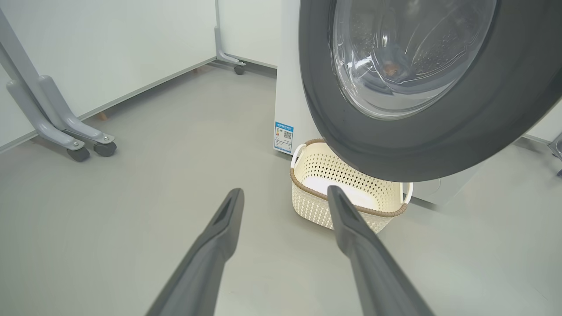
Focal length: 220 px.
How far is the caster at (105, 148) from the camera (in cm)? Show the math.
Real size ≈ 6.7 cm
Endpoints: (94, 150), (115, 148)
Size in pixels = √((115 - 94)² + (150 - 148)²) = 21 px
Distance from the camera = focal length · real size / size in pixels = 220 · 6.7 / 21 = 70.2 cm
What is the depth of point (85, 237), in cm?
49.0
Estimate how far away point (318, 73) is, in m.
0.508
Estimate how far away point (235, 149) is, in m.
0.772
